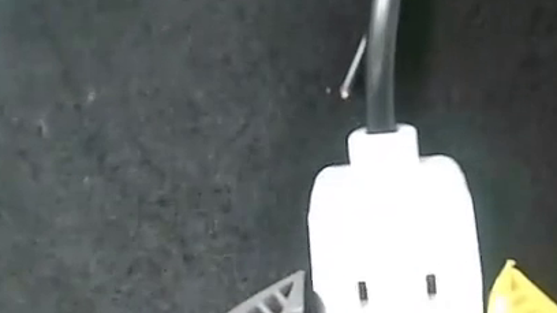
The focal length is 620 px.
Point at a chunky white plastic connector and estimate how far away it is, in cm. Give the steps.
Pixel: (391, 216)
Opposite edges: (313, 284), (480, 267)
Span in the image = √((480 - 313)² + (284 - 267)²) = 168 px
True span ≈ 2.9 cm
Distance from the camera = focal length · true span / span in the image = 620 · 2.9 / 168 = 10.7 cm
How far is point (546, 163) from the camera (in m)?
0.122
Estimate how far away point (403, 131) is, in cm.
10.7
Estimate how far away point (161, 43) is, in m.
0.113
